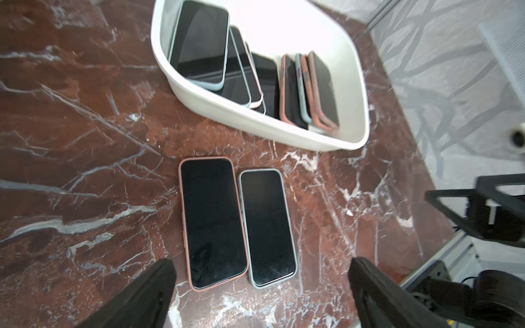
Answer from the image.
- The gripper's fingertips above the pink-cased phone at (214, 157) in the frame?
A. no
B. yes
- A
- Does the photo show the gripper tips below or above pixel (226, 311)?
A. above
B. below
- A
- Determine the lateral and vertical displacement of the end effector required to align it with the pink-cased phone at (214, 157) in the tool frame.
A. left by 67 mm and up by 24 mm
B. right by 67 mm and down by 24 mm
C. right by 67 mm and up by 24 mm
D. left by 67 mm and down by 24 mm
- D
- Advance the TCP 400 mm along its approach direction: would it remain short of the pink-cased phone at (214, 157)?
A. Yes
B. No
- B
